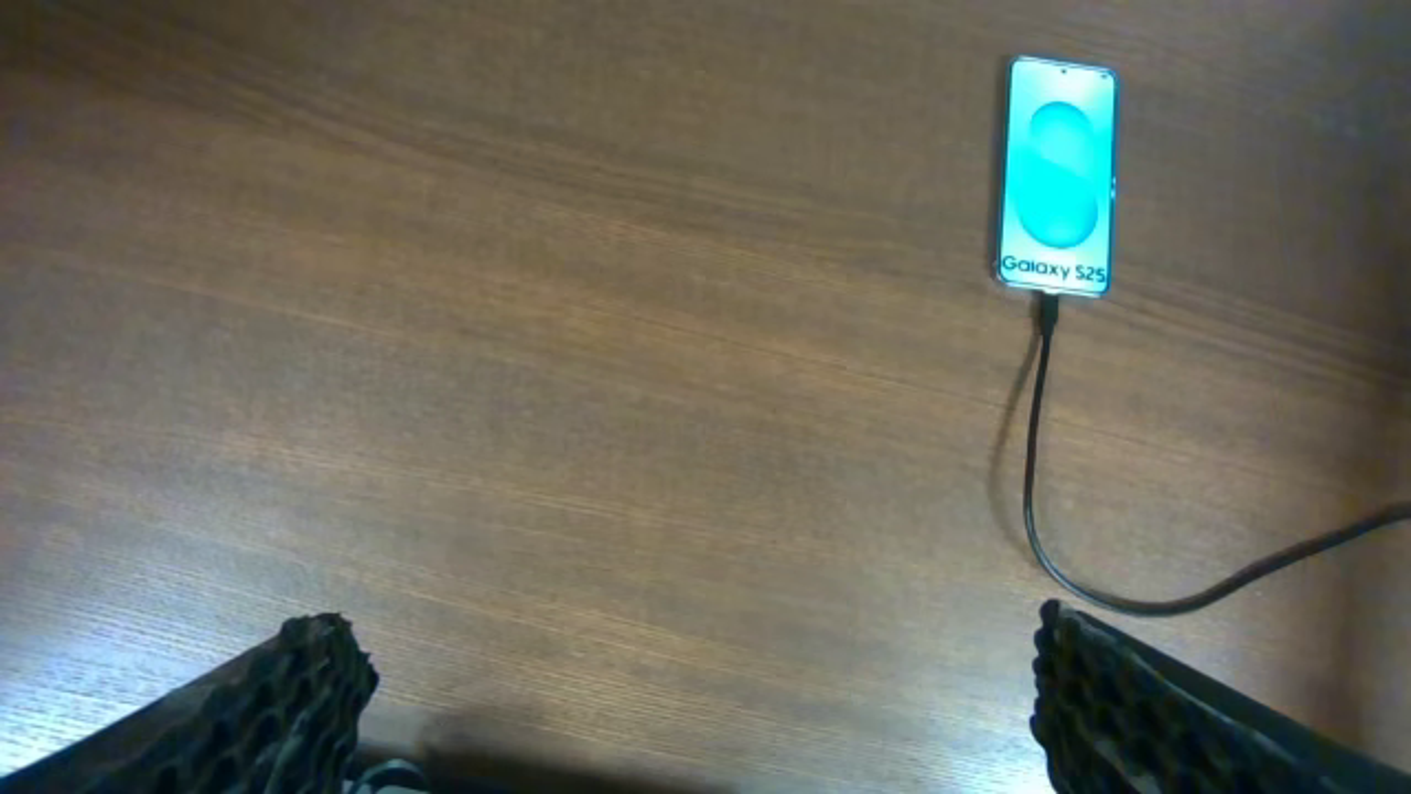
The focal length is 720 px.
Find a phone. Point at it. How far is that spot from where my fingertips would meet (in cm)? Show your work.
Where the fingertips would meet: pixel (699, 651), depth ≈ 9.5 cm
Phone: pixel (1061, 140), depth ≈ 43.7 cm
Forward = object depth − fingertip depth = 43.7 − 9.5 = 34.2 cm
Right of the fingertips ≈ 21.9 cm
Down from the fingertips ≈ -19.2 cm
Distance = √(forward² + right² + down²) = √(34.2² + 21.9² + (-19.2)²) = 44.9 cm
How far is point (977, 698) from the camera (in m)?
0.398
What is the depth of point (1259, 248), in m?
0.449
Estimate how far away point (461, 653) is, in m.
0.375
